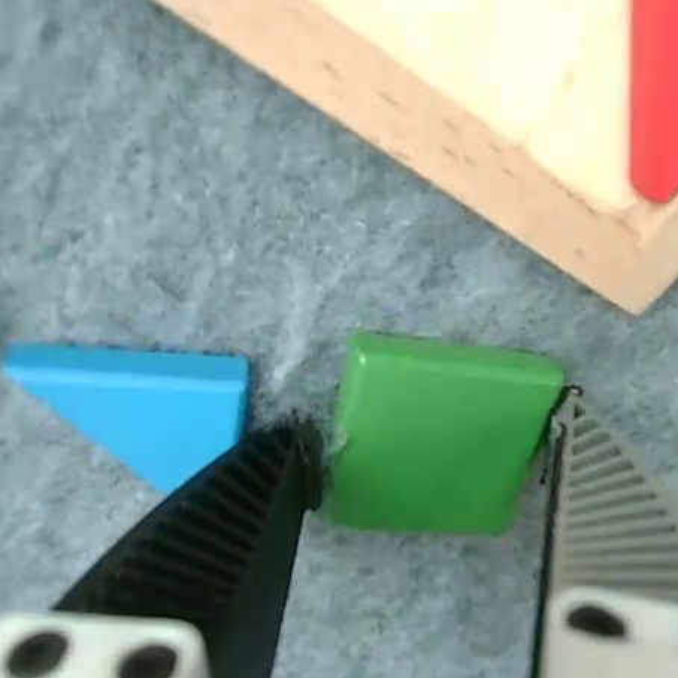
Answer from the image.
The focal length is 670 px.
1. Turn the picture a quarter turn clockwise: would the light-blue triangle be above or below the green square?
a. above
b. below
a.
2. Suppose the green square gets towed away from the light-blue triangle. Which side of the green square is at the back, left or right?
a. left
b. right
a.
